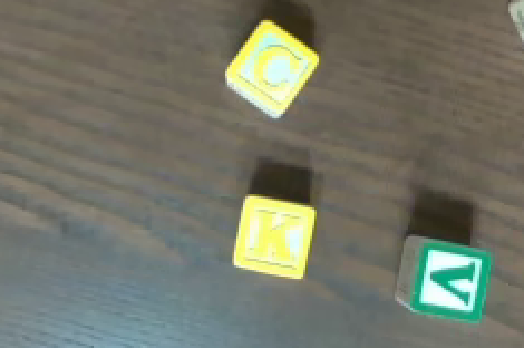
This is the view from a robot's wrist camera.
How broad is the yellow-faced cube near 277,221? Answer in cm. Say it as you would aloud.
Three centimetres.
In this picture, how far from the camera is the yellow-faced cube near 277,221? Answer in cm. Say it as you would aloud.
Thirty centimetres.
